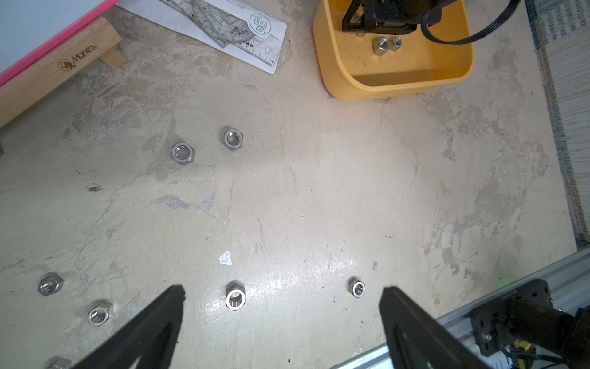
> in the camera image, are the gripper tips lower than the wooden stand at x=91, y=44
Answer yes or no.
yes
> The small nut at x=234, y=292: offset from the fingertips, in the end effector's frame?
6.4 cm left, 14.5 cm down, 10.7 cm forward
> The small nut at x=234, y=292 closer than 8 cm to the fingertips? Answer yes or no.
no
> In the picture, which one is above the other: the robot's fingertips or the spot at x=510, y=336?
the robot's fingertips
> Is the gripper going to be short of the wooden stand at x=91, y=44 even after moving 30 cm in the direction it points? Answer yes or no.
no
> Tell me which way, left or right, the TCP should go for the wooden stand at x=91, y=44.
left
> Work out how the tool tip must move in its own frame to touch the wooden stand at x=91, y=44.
18.3 cm left, 10.7 cm up, 16.4 cm forward
